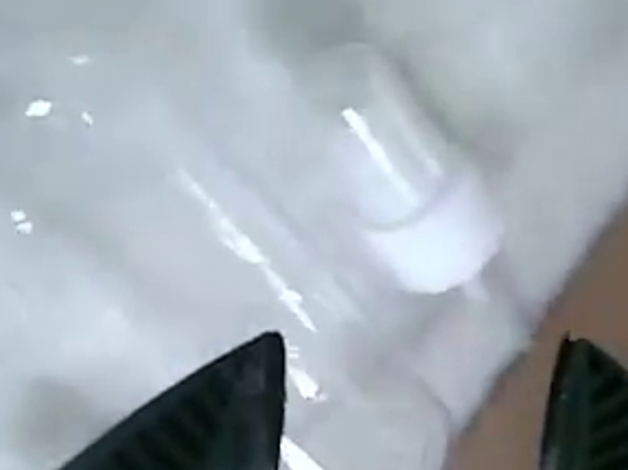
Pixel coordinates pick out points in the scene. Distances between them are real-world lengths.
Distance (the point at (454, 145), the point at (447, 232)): 17mm
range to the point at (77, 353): 180mm
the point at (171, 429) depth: 113mm
